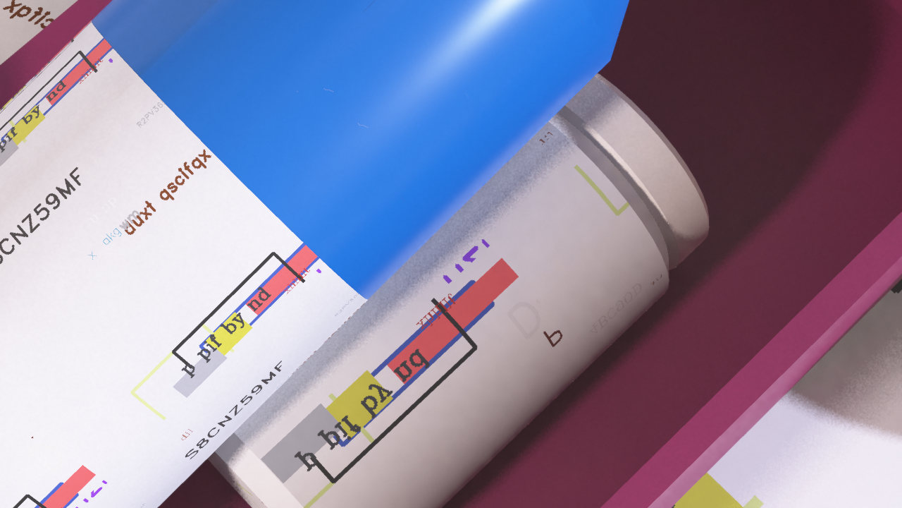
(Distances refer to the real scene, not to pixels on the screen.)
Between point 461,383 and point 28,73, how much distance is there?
0.575ft

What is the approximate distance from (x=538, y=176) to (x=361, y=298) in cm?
7.1

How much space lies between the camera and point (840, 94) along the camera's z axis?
58.0 cm

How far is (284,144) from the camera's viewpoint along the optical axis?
0.413 meters

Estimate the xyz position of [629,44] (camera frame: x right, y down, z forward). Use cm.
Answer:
(5.2, -6.1, 58.3)

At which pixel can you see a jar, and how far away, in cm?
(480, 320), 48.8 cm

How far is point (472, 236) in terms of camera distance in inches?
19.33

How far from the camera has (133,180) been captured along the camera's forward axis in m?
0.411

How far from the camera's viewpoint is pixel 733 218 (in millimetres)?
569

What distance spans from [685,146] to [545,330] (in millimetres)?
103

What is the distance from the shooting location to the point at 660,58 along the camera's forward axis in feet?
1.910

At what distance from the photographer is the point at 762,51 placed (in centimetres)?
58.3

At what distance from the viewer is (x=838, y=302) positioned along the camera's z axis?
441mm

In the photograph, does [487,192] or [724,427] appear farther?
[487,192]

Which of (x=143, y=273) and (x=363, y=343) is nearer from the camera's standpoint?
(x=143, y=273)

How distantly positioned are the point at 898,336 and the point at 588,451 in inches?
3.70

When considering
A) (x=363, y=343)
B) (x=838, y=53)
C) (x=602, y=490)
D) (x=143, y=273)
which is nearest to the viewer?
(x=143, y=273)

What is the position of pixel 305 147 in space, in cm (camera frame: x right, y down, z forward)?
(-3.0, -2.2, 41.4)
